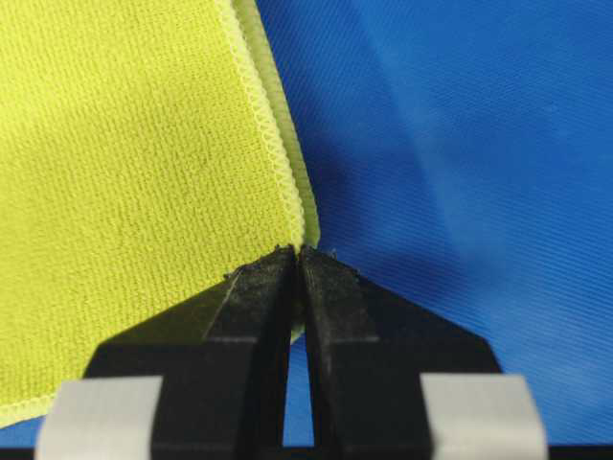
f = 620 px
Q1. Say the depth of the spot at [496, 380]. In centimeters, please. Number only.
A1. 7.6

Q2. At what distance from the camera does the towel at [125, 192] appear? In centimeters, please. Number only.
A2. 15.9

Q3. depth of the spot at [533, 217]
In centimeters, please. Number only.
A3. 18.0

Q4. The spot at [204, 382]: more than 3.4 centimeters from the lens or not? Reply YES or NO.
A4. YES.

